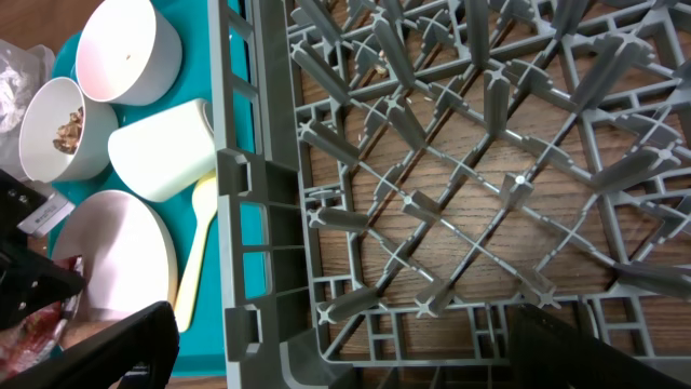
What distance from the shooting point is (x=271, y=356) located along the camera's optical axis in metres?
0.217

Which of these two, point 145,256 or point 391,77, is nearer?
point 391,77

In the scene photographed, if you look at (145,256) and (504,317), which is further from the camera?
(145,256)

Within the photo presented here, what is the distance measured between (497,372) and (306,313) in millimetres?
136

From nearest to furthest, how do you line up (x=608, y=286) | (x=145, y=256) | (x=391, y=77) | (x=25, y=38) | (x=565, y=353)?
(x=565, y=353) < (x=608, y=286) < (x=391, y=77) < (x=145, y=256) < (x=25, y=38)

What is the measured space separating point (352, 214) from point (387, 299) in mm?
72

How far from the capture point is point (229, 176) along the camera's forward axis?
0.723ft

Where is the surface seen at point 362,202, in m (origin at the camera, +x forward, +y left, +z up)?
(0.280, -0.016, -0.008)

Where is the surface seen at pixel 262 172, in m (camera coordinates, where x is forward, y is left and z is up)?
(0.244, 0.055, 0.014)

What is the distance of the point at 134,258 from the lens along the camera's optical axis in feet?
1.210

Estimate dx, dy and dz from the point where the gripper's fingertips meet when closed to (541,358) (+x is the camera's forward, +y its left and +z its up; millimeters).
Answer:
(-14, -47, -4)

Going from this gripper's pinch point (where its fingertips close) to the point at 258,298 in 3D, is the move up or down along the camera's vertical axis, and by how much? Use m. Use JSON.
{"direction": "down", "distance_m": 0.031}

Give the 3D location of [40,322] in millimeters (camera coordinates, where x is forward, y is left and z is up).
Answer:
(365, 318, -137)

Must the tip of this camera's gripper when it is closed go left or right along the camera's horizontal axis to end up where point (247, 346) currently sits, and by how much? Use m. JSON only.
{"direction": "left", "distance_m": 0.056}

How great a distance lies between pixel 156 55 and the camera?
0.339m

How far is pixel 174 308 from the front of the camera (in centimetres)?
33.4

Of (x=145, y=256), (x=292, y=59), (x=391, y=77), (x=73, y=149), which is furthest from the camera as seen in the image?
(x=73, y=149)

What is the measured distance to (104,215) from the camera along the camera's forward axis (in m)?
0.387

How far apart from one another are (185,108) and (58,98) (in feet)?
0.736

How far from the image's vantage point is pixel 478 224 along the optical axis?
0.243 meters

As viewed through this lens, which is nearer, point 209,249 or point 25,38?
point 209,249

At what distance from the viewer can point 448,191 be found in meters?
0.247

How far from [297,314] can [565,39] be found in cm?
26.1

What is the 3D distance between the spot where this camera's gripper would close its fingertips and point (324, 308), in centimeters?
9.3

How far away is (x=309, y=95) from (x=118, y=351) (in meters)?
0.270

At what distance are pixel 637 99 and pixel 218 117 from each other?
25.7 centimetres

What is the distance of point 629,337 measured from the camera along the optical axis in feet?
0.645
